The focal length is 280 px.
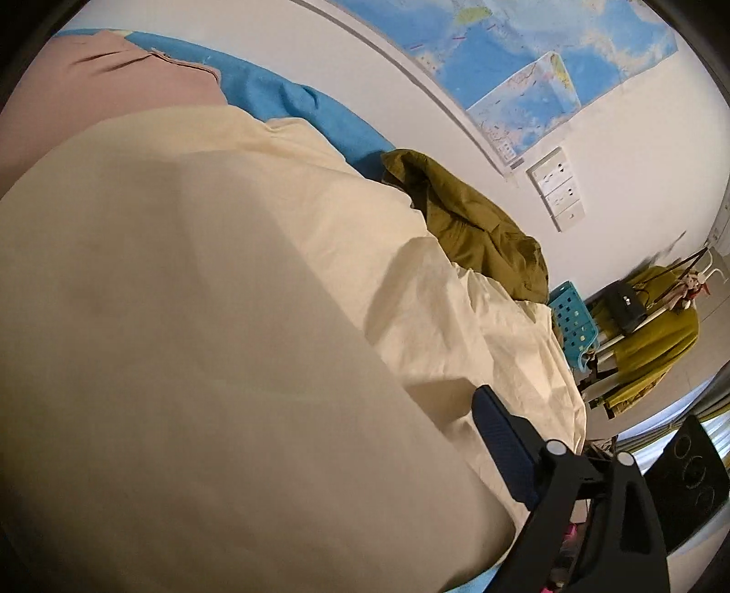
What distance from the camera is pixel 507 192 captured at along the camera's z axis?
421mm

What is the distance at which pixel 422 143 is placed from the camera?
1.073ft

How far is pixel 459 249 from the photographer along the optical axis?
31.5cm

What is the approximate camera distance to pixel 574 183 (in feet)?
1.32

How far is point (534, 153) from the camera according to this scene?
34.7 centimetres

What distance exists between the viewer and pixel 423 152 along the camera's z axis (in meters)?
0.34

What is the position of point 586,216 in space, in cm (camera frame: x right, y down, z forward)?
(53.2, -23.0, 49.2)

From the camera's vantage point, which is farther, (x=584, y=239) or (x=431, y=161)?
(x=584, y=239)

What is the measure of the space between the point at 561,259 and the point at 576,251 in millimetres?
57

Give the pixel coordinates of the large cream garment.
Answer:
(219,346)

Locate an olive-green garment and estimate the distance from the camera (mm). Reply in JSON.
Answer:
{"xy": [474, 227], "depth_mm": 307}

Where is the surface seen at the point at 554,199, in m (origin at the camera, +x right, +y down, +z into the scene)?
(0.382, -0.228, 0.441)

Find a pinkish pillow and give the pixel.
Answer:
(91, 86)

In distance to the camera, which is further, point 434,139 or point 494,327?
point 434,139

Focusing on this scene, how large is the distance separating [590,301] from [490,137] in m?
1.03

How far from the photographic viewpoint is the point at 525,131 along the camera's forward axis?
0.31 metres

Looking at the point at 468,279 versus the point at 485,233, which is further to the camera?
the point at 485,233

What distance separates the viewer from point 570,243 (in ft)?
1.90

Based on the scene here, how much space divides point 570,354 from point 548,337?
0.62 meters

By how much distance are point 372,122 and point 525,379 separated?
13.10 inches
